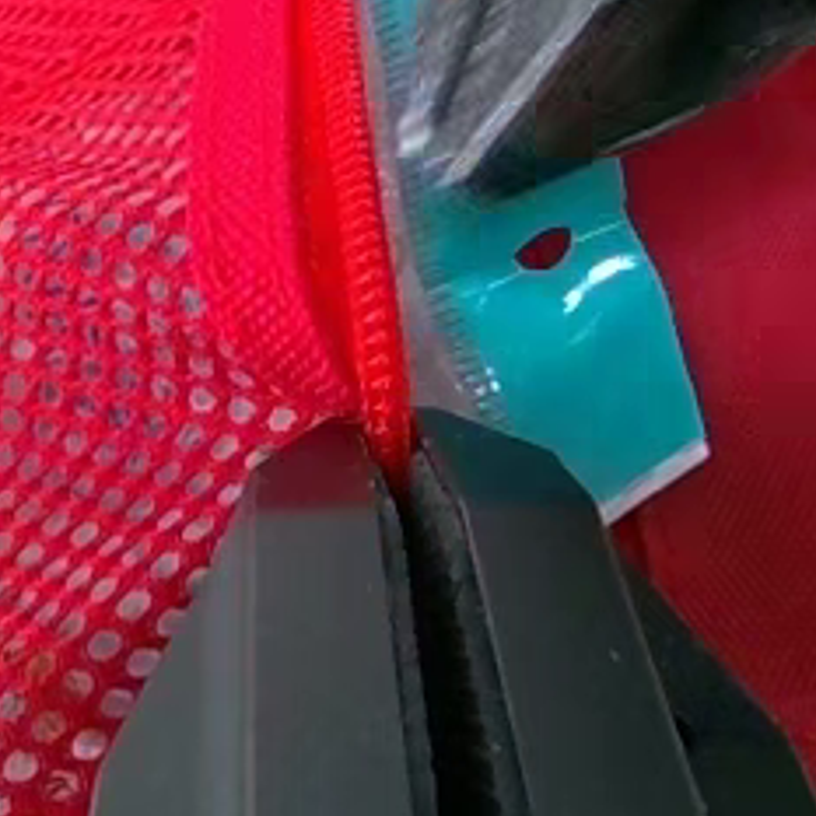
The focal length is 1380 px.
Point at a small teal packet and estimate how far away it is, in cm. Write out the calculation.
Position in the image: (569, 330)
Edge pixels: (398, 240), (620, 166)
Span in pixels = sqrt((620 - 398)**2 + (240 - 166)**2) = 234 px
Real span ~ 1.8 cm
Distance from the camera = focal length * real span / span in pixels = 1380 * 1.8 / 234 = 10.6 cm
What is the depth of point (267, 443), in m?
0.11
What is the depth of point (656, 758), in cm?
6.1
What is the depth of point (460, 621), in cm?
7.0
